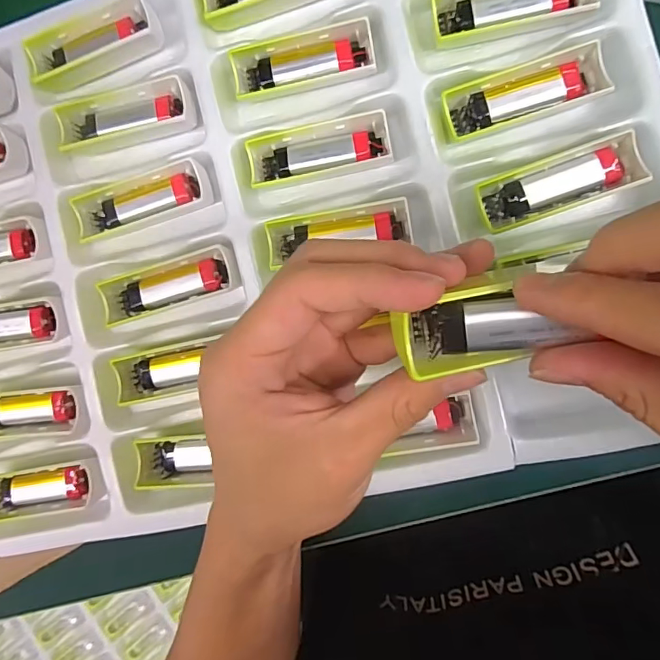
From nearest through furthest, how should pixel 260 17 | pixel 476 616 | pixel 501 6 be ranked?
pixel 501 6
pixel 260 17
pixel 476 616

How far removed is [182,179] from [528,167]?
0.193 metres

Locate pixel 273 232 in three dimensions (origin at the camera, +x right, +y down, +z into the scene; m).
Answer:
(-0.032, -0.057, 0.273)

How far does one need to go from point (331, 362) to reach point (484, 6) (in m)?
0.201

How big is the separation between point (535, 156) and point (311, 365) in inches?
6.43

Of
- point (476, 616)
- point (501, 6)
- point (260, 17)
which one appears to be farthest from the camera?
point (476, 616)

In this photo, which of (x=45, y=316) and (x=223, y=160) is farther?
(x=45, y=316)

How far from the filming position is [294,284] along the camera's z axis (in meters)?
0.154

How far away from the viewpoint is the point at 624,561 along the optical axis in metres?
0.293

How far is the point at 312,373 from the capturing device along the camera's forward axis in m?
0.200

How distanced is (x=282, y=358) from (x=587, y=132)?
0.650ft

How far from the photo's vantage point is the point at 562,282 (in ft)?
0.458

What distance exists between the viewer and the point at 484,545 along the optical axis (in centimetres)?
33.6

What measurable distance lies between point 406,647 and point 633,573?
12.7 centimetres

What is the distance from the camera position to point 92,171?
1.004 ft

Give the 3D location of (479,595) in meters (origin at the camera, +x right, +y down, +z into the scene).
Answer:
(0.086, 0.149, 0.309)

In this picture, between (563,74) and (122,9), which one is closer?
(563,74)

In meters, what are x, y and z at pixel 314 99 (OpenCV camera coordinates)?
(-0.009, -0.138, 0.277)

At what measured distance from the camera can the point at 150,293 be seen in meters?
0.291

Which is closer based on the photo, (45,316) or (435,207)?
(435,207)

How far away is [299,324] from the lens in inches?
6.19

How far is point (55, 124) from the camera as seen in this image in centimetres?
28.2
